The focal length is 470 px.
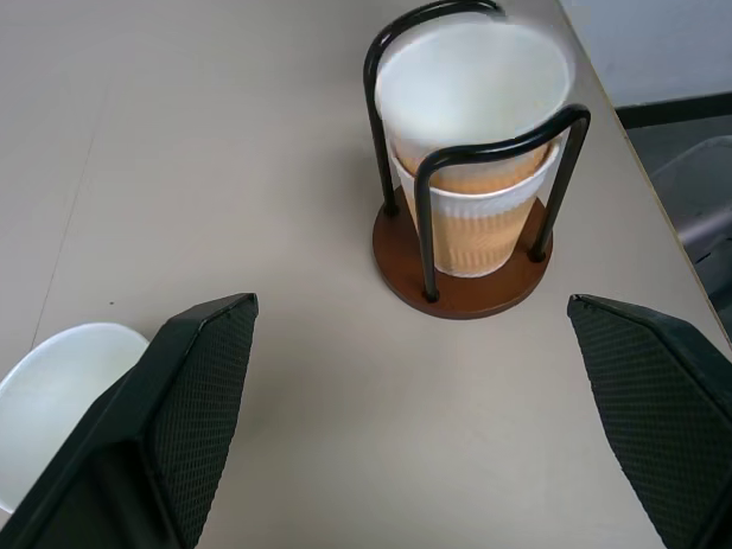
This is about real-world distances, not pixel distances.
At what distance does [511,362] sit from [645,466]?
0.174 m

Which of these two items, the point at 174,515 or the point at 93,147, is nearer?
the point at 174,515

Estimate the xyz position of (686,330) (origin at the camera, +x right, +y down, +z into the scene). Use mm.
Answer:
(52, 9, 75)

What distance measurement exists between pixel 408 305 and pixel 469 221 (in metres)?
0.082

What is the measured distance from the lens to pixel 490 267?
0.823 feet

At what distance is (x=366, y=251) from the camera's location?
0.948 feet

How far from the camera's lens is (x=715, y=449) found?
62mm

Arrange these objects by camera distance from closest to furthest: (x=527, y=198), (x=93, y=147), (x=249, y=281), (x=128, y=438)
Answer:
1. (x=128, y=438)
2. (x=527, y=198)
3. (x=249, y=281)
4. (x=93, y=147)

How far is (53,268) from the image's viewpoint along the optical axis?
0.323 m

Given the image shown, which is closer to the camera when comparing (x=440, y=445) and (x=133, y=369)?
(x=133, y=369)

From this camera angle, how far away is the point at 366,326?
0.877 feet

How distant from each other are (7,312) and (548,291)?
349 millimetres

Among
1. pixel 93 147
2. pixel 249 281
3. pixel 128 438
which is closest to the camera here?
pixel 128 438

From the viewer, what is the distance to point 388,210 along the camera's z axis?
0.286 metres

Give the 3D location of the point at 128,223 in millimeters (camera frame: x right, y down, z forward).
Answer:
(-170, -37, 332)

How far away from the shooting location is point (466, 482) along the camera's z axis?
0.225 meters

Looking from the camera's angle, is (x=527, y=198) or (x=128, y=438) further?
(x=527, y=198)

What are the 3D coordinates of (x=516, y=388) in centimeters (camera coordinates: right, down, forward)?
(7.8, 5.9, 24.2)

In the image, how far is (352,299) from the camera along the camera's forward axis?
0.276 m

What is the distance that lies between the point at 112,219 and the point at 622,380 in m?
0.346

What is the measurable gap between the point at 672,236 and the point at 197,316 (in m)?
0.280

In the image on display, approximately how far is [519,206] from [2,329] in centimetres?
33.2

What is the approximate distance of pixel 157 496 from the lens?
6.3cm
